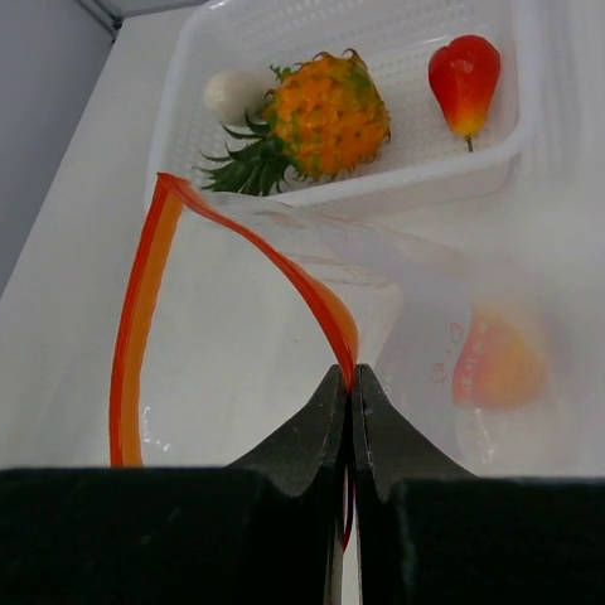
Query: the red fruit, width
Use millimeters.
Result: 59 millimeters
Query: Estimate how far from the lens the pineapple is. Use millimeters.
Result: 411 millimeters
